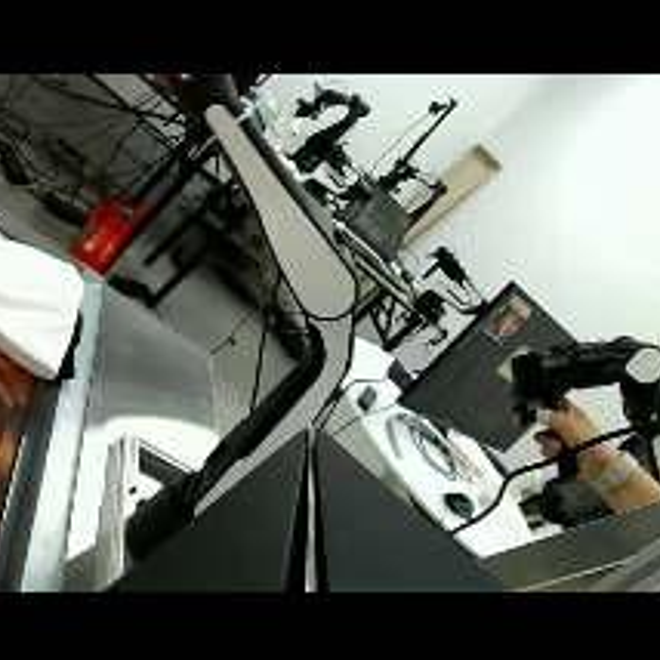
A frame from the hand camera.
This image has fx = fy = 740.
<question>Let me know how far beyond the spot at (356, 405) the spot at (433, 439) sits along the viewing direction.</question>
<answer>It's 0.290 m farther away.</answer>
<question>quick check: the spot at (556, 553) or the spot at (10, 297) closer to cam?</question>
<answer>The nearer one is the spot at (556, 553).</answer>
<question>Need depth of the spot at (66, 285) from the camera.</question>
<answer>0.971 m.</answer>
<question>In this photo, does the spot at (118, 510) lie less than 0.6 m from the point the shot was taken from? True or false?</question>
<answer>false</answer>
